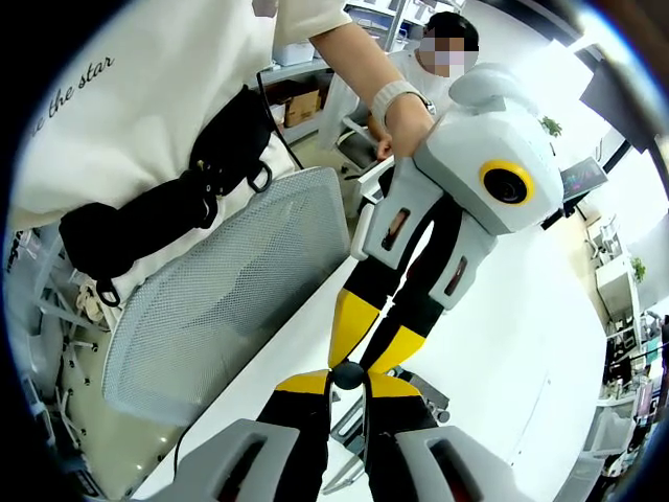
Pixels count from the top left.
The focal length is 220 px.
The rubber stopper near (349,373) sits 11.5 cm from the camera.
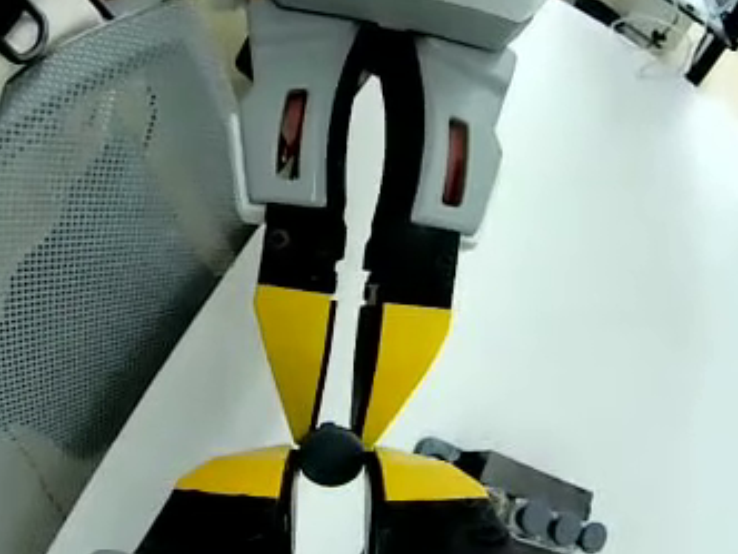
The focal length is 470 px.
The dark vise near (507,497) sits 23.2 cm from the camera.
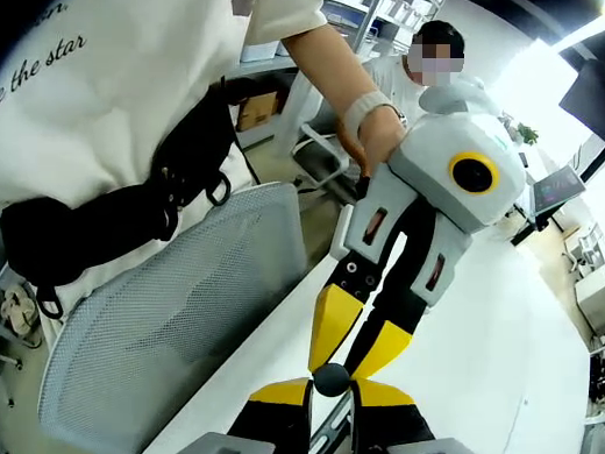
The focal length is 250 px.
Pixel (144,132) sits 14.8 cm from the camera.
